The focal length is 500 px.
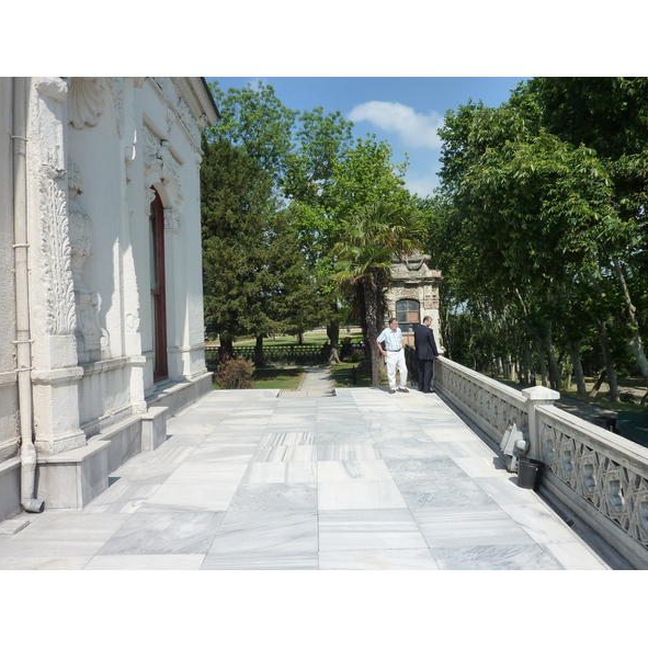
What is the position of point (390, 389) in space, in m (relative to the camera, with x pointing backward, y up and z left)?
(-12.43, -1.62, -1.65)

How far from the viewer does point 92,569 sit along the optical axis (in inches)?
149

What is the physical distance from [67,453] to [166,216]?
7.53 meters

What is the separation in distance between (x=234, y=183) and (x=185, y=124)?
45.2 feet

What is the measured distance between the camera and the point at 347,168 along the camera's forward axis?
1055 inches

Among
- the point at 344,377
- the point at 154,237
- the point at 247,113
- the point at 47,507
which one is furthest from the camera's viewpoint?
the point at 247,113

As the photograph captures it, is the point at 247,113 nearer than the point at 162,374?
No

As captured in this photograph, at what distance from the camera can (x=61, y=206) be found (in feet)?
16.9

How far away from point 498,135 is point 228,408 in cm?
938

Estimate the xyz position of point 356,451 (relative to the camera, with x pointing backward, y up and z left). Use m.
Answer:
(-7.07, -1.78, -0.46)

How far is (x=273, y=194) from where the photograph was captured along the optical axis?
2958 cm

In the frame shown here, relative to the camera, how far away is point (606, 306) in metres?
18.5

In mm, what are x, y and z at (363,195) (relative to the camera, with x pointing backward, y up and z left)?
(-25799, 6560, -2020)

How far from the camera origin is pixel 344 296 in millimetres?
17215

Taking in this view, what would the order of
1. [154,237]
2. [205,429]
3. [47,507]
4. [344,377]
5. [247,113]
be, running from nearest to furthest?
1. [47,507]
2. [205,429]
3. [154,237]
4. [344,377]
5. [247,113]

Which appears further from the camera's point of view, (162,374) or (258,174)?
(258,174)

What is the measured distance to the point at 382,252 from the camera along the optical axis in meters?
15.3

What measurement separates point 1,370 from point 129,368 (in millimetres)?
2584

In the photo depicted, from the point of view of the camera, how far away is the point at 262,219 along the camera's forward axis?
2615cm

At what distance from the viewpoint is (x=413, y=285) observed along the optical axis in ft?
67.5

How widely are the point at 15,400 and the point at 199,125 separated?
1105 cm

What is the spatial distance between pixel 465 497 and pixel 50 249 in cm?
488

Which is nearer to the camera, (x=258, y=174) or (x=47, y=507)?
(x=47, y=507)
